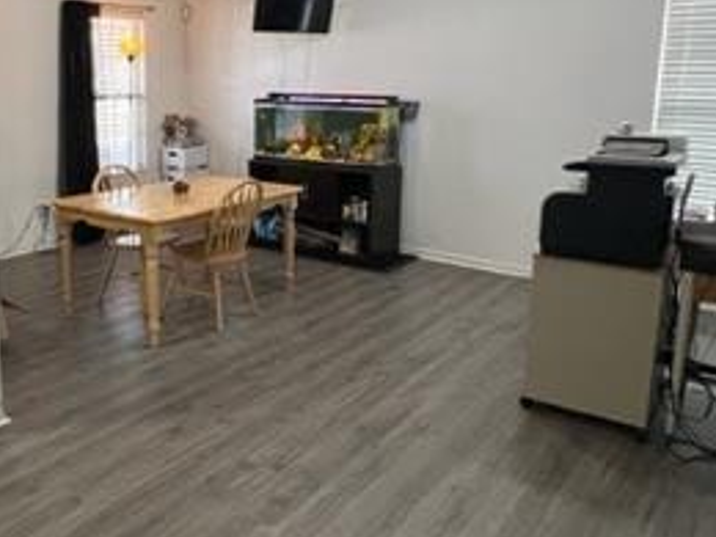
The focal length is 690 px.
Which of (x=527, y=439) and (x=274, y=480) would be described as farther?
(x=527, y=439)

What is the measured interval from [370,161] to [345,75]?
0.83 m

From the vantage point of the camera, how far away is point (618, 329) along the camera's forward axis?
314 centimetres

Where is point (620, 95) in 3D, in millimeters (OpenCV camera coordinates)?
(1619, -1165, 4908)

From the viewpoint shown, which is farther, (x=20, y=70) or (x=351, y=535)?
(x=20, y=70)

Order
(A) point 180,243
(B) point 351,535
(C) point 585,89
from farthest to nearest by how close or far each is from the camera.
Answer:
(C) point 585,89 > (A) point 180,243 > (B) point 351,535

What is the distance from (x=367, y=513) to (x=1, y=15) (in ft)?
14.6

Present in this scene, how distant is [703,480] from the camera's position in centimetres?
298

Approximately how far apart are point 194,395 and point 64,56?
3.49m

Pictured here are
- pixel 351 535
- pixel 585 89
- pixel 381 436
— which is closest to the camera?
pixel 351 535

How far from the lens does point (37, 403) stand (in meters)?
2.94

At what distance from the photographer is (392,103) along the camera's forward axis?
17.8ft

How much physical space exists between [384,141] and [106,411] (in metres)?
3.34

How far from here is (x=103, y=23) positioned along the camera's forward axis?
551 cm

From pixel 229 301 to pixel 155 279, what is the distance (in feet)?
2.85

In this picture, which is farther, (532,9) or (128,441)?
(532,9)

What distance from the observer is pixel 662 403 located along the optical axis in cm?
352

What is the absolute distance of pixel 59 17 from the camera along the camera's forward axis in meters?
5.12

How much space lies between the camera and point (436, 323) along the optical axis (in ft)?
14.3

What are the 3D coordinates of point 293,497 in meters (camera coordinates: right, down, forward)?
(-0.26, 0.79, 2.54)

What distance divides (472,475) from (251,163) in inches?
144

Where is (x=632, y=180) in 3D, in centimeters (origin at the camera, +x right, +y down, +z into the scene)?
(102, -37, 302)

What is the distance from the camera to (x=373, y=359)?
3764mm
